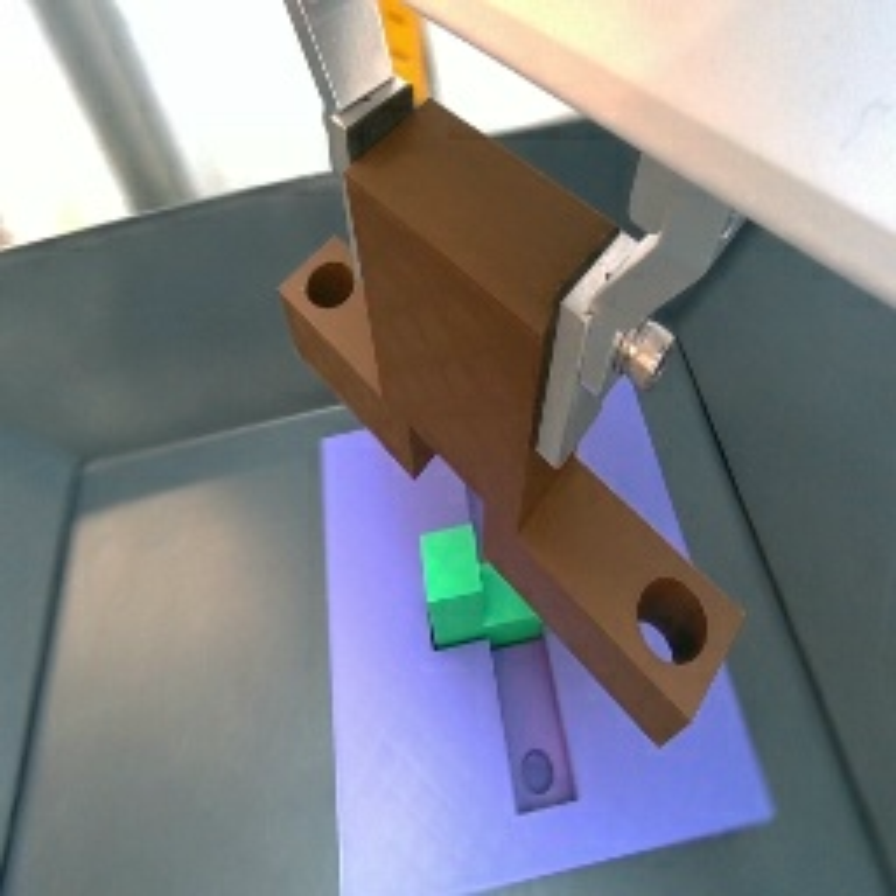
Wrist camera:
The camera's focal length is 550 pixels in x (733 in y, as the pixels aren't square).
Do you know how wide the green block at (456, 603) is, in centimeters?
3.0 centimeters
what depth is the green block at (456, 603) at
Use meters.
0.296 meters
